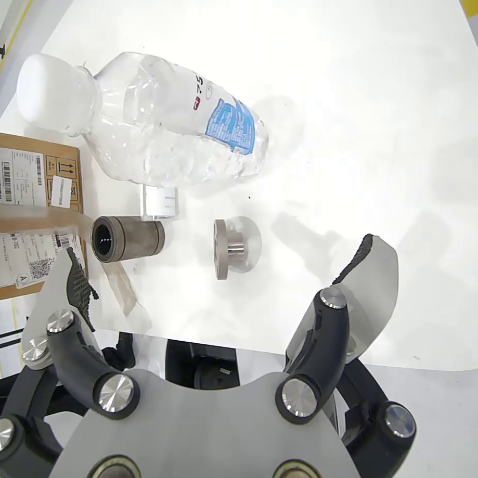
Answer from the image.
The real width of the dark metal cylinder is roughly 4.6 cm.
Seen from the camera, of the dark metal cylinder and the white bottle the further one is the dark metal cylinder.
